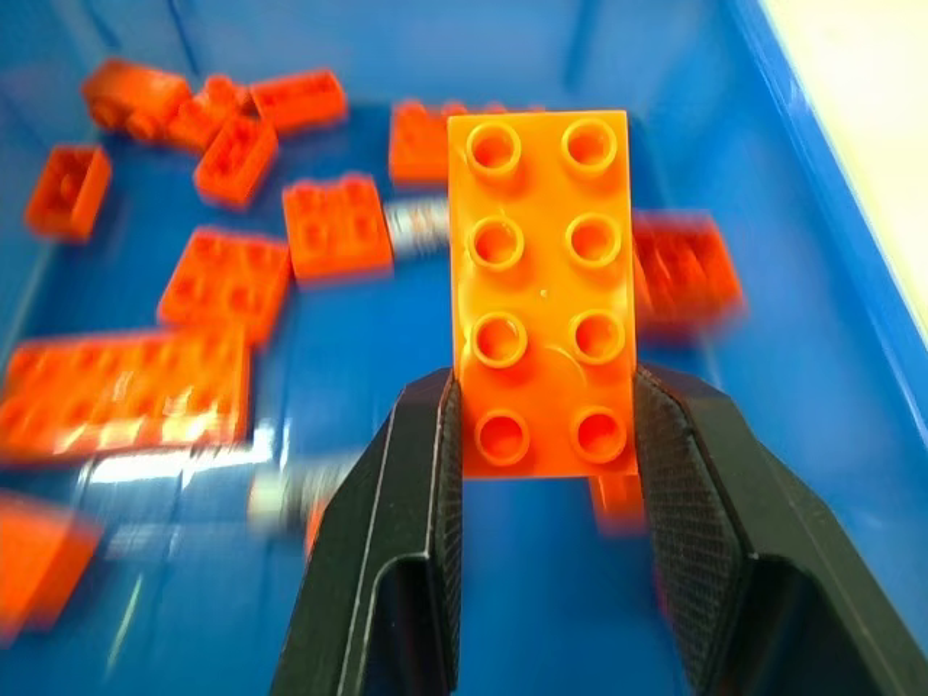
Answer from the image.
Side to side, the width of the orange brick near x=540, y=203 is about 29 mm.
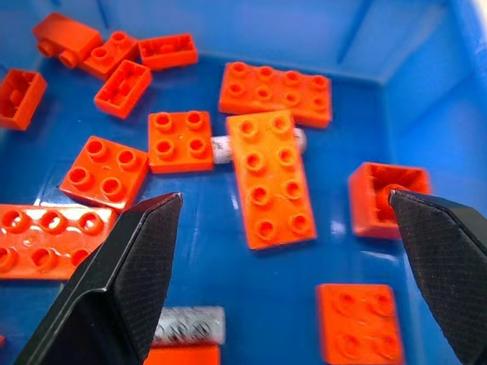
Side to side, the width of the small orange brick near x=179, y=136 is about 32 mm.
